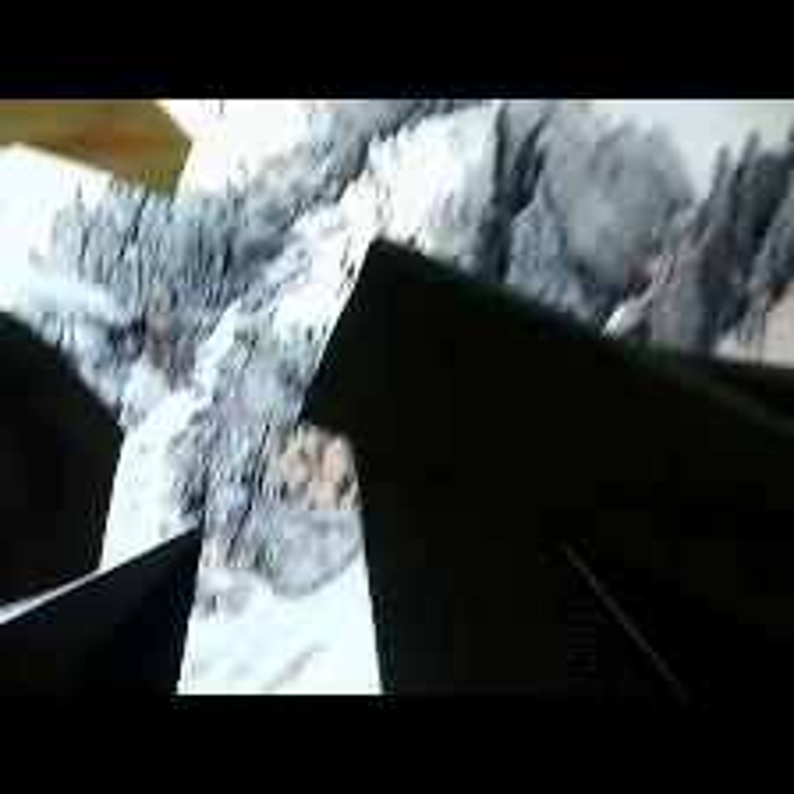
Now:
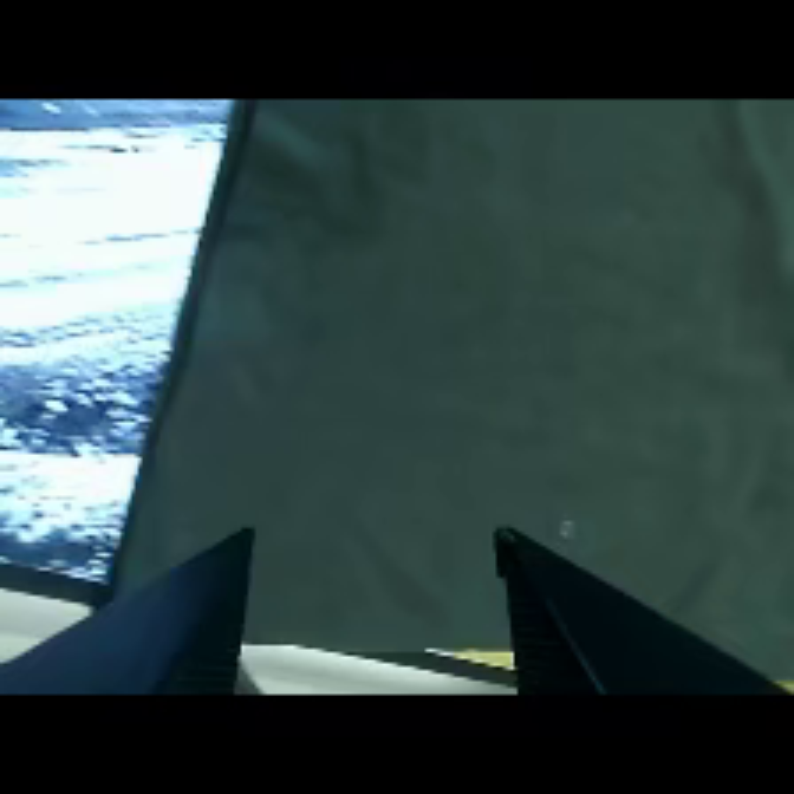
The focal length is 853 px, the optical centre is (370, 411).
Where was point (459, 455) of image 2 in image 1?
out of view
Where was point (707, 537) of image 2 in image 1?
out of view
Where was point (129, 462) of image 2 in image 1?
out of view
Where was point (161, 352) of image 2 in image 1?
out of view
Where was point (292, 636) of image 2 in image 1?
out of view
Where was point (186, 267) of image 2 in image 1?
out of view
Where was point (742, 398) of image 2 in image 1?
out of view
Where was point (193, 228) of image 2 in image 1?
out of view
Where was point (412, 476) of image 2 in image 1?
out of view
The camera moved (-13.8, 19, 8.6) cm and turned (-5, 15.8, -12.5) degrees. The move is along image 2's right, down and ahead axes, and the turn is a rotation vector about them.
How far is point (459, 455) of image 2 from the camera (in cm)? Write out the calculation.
Same point in image 1: out of view, so can't triangulate
Depth by eye: about 32.9 cm
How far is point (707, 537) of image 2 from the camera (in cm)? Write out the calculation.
Same point in image 1: out of view, so can't triangulate
Depth by eye: about 37.7 cm
